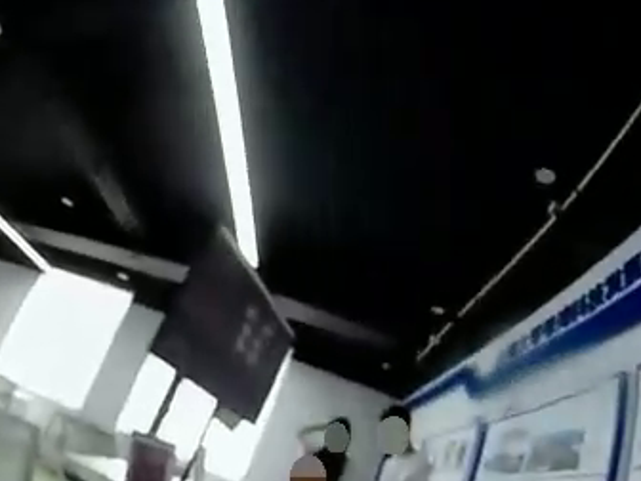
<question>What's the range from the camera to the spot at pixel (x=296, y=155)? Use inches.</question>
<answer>Roughly 100 inches.</answer>
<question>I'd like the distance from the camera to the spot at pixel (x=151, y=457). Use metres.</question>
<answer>0.86 metres, roughly.</answer>
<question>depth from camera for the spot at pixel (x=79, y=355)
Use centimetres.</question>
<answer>Looks like 435 centimetres.</answer>
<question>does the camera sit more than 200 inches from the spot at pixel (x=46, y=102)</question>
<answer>no</answer>
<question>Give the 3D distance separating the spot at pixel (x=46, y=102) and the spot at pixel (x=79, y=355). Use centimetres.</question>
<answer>I'd say 348 centimetres.</answer>
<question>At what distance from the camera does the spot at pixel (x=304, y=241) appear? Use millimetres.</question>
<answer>It's 3267 millimetres away.</answer>
